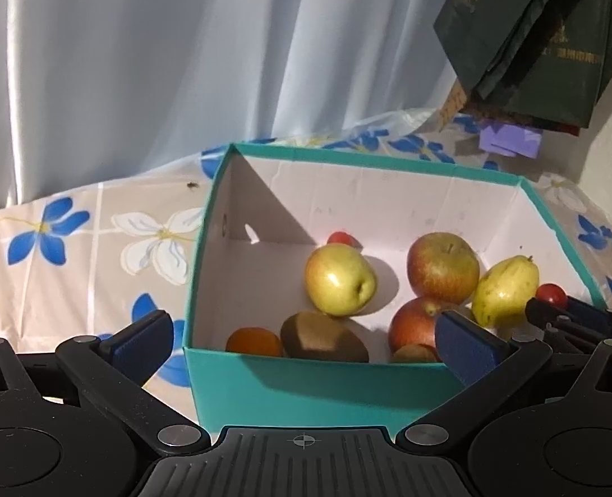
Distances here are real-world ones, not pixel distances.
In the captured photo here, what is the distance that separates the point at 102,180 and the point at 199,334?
317 millimetres

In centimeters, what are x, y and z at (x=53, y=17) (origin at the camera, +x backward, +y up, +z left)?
(-29.4, 20.9, 23.7)

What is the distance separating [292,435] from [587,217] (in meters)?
0.641

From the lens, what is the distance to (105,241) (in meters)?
0.388

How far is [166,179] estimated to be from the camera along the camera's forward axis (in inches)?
18.64

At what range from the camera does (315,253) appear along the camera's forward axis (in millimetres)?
344

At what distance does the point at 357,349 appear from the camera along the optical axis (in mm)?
298

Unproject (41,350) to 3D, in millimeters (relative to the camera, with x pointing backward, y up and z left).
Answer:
(-288, -88, 215)

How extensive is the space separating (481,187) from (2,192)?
1.706ft

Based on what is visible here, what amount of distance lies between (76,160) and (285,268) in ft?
0.893

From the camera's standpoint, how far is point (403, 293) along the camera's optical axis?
0.392m

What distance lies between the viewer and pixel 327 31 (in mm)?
486

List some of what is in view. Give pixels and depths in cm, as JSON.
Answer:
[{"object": "box", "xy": [317, 385], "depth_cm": 21.5}, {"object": "held tomato", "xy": [551, 292], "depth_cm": 26.3}]

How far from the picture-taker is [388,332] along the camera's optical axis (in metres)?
0.325

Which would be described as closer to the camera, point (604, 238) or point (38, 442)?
point (38, 442)

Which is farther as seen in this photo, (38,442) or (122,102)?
(122,102)

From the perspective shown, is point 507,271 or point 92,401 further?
point 507,271

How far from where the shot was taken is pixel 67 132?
0.390 metres
